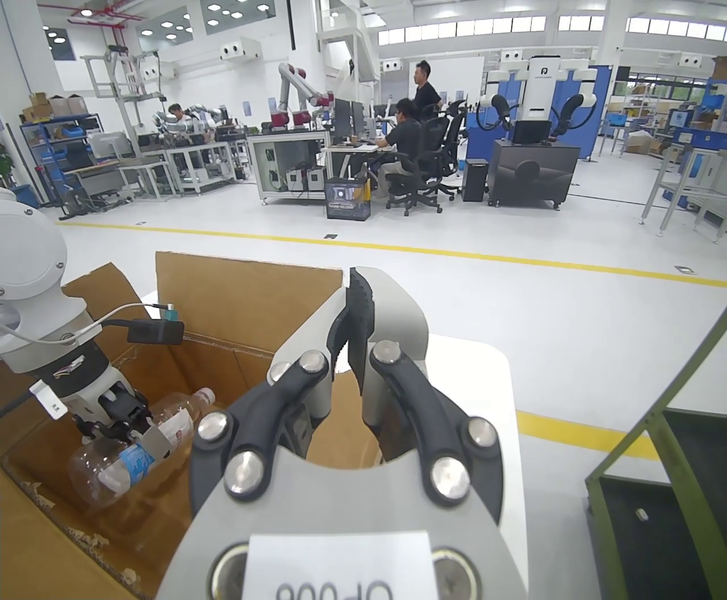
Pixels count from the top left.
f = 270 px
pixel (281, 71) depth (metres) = 3.33
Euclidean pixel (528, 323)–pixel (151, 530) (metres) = 1.72
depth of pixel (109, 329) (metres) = 0.36
